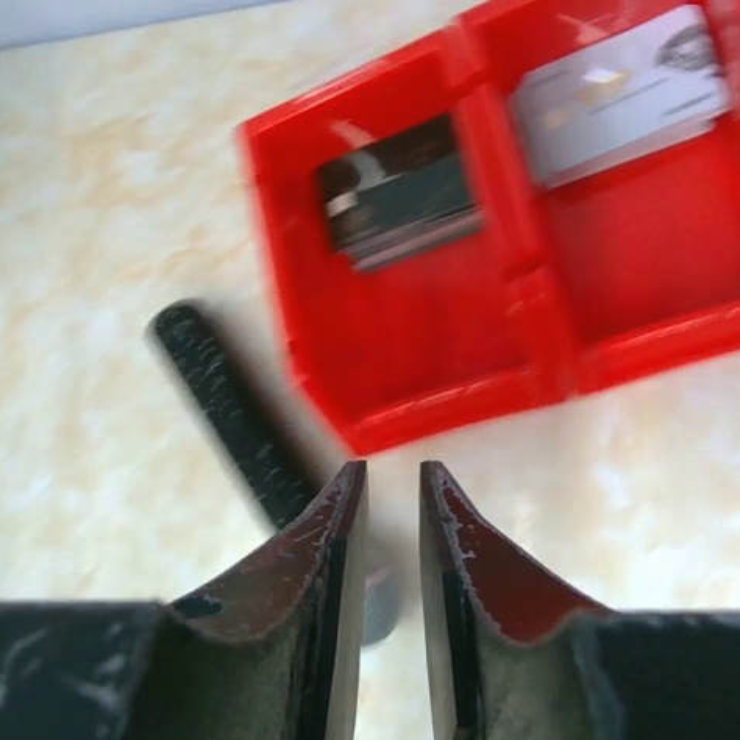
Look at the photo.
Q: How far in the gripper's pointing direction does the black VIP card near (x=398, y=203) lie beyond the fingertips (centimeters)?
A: 23.2 centimeters.
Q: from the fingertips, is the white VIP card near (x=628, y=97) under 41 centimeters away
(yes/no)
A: Yes.
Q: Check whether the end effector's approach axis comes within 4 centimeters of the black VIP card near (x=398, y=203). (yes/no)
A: No.
